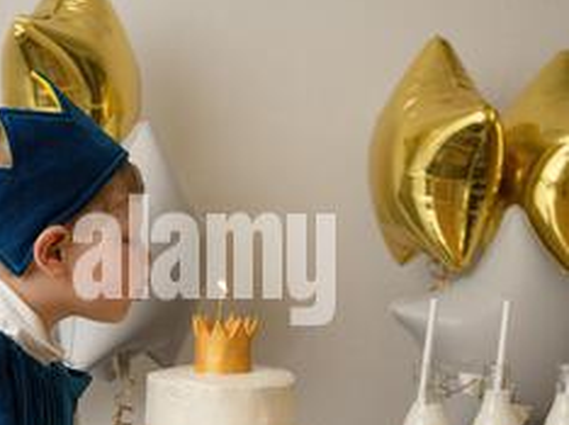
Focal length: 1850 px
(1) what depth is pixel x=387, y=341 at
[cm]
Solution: Maybe 319.1cm.
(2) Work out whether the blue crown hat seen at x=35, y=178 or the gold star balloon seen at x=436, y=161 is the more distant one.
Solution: the gold star balloon
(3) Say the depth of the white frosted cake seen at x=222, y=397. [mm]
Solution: 2471mm from the camera.
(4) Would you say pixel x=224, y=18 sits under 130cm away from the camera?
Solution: nope
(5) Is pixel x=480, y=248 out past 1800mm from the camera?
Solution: yep
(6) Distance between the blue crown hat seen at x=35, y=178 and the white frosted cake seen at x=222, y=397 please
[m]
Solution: Estimated: 0.386m.
